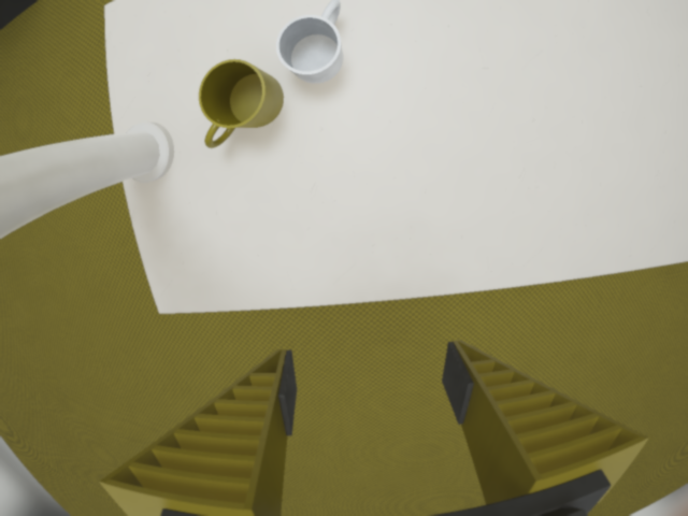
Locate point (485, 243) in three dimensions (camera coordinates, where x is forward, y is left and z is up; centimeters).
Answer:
(47.9, -20.7, 2.1)

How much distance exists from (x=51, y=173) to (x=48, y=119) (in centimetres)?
156.8

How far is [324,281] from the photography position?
0.51m

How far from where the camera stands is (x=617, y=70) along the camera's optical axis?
0.37 metres

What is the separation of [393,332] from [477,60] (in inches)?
47.30

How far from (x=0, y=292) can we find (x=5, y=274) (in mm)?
219

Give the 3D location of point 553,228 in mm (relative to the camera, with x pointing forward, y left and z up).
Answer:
(466, -322, 45)

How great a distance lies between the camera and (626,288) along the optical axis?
1332 millimetres

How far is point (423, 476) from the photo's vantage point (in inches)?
72.24

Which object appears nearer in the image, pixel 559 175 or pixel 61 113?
pixel 559 175

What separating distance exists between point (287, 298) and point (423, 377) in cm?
121.1

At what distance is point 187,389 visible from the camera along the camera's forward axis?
5.327 feet

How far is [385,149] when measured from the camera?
17.25 inches

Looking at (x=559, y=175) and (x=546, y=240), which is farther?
(x=546, y=240)

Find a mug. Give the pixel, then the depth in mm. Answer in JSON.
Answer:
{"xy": [312, 45], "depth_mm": 387}

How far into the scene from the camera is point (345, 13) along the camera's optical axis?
372 mm

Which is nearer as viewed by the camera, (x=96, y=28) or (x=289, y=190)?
(x=289, y=190)

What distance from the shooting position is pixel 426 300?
1378 millimetres
